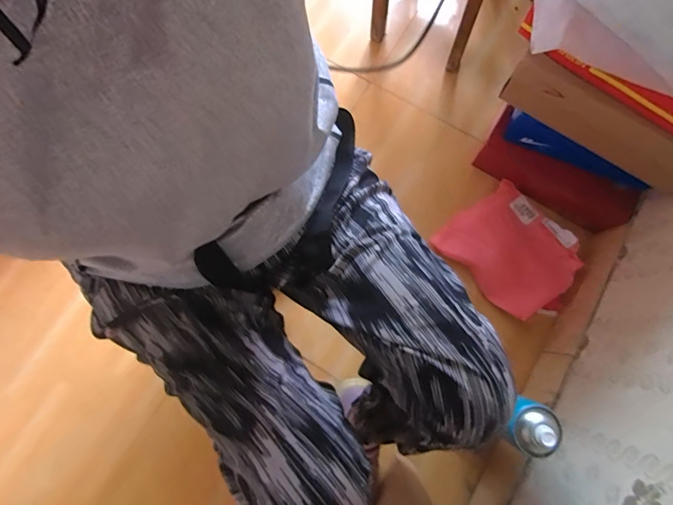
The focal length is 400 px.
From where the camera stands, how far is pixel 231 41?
206 mm

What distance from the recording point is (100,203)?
232 mm

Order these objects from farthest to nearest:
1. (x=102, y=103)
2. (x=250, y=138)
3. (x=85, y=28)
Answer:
1. (x=250, y=138)
2. (x=102, y=103)
3. (x=85, y=28)

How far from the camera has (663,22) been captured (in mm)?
404

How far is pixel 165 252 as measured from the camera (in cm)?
31.7

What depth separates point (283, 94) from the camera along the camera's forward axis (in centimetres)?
24.6

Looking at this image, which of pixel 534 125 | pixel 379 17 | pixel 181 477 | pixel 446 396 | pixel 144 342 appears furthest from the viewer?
pixel 379 17

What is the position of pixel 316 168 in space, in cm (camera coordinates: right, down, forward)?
(-2.0, -9.0, 43.2)

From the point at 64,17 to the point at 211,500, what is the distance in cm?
84.8

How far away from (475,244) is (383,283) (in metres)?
0.483

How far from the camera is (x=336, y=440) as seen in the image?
393mm

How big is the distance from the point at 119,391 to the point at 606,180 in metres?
1.059

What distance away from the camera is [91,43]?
0.597 feet

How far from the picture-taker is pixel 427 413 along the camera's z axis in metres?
0.386

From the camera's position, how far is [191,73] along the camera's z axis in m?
0.201

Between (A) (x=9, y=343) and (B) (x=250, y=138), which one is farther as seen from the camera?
(A) (x=9, y=343)

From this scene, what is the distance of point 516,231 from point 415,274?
525 millimetres

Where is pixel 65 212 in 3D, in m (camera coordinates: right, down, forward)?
(-0.143, -0.022, 0.224)

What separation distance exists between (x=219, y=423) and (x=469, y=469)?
0.579m

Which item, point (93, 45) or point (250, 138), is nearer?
point (93, 45)

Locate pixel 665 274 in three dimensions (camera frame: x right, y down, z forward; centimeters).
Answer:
(48.7, 3.2, 56.8)

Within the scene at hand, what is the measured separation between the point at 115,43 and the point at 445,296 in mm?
330

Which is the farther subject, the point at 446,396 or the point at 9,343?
the point at 9,343
